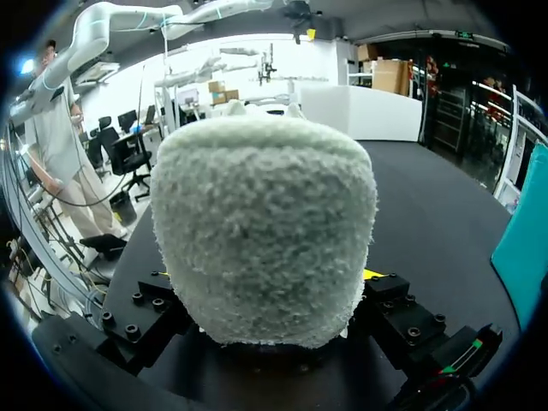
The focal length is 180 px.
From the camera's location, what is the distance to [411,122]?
15.80 inches

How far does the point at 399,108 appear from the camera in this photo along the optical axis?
0.37 m

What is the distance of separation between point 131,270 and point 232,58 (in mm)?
2543

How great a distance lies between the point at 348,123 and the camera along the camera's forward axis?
15.25 inches

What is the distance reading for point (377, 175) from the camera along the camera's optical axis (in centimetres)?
25.2

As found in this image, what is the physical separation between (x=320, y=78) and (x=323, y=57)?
734 millimetres

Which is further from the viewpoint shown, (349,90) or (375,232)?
(349,90)

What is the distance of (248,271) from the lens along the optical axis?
0.141 feet

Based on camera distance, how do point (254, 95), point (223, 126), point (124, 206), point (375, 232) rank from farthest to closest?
point (254, 95)
point (124, 206)
point (375, 232)
point (223, 126)

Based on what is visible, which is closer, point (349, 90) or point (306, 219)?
point (306, 219)

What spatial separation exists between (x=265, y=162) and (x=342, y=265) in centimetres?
3.6

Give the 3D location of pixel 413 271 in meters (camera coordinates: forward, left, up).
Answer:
(0.113, -0.117, -0.059)

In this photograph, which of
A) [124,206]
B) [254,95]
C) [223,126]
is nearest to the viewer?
[223,126]

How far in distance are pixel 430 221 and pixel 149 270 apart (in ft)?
1.00

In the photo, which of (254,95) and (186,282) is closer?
(186,282)

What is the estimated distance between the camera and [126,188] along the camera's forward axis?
174.2cm

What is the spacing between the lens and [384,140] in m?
0.43

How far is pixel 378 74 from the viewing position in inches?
96.14

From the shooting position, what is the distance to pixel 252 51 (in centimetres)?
118.1

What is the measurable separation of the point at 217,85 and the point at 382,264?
14.474ft

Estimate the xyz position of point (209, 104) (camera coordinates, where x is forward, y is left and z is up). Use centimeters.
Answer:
(356.3, 152.5, 224.4)

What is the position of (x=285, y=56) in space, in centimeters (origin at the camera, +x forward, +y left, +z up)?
(332.0, -24.3, 351.3)

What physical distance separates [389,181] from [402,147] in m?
0.25
